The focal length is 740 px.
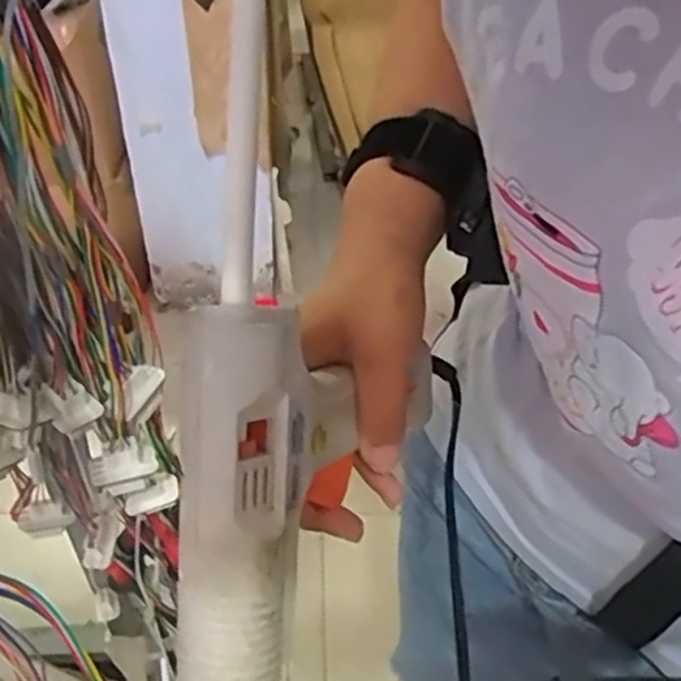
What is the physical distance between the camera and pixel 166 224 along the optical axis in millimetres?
1431

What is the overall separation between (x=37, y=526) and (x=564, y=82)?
0.435 m

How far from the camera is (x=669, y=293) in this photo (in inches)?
8.74

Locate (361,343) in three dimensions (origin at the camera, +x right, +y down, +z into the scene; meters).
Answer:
(0.007, 0.002, 0.315)

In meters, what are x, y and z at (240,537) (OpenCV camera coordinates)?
(-0.036, 0.070, 0.256)

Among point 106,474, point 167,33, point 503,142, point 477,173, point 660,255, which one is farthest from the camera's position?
point 167,33

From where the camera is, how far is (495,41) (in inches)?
9.90

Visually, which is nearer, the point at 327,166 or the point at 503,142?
the point at 503,142

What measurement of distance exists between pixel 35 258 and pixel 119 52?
949 mm

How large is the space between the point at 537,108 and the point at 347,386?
0.420 ft

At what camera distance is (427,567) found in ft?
1.693

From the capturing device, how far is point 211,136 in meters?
1.302

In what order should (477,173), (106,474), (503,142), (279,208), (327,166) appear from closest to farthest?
(503,142), (477,173), (106,474), (279,208), (327,166)

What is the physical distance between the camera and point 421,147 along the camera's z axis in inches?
14.03

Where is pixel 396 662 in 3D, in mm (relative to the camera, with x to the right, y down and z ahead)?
(46, 274, 621)

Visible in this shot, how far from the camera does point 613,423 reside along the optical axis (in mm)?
274

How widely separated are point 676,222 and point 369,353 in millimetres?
129

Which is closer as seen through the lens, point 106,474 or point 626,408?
point 626,408

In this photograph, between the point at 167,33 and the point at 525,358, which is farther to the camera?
the point at 167,33

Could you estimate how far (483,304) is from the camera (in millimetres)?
441

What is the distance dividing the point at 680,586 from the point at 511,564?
0.114 meters

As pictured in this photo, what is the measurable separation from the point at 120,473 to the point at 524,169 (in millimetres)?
306

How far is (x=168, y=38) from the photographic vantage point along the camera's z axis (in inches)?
49.44
